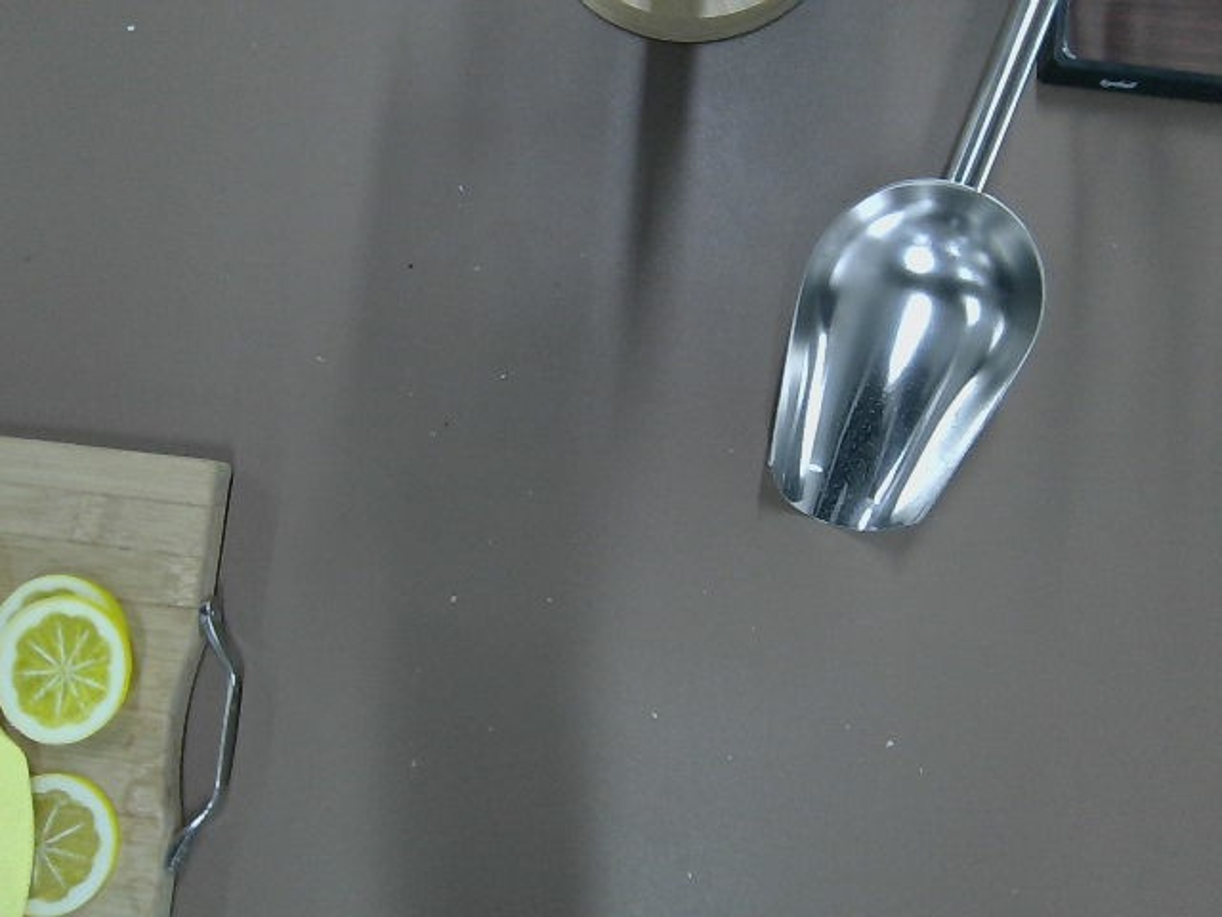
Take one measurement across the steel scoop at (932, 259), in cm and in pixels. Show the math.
Physical size ≈ 8.9 cm
Opposite edges: (826, 233), (1041, 287)
Apparent size = sqrt((1041 - 826)^2 + (287 - 233)^2) = 222 px
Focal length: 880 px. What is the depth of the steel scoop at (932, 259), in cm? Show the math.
Distance from the camera = focal length * physical size / apparent size = 880 * 8.9 / 222 = 35.3 cm
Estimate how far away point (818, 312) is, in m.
0.372
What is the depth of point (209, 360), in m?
0.408
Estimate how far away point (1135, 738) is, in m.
0.381
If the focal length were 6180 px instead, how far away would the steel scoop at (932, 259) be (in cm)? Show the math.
Distance from the camera = focal length * physical size / apparent size = 6180 * 8.9 / 222 = 247.8 cm
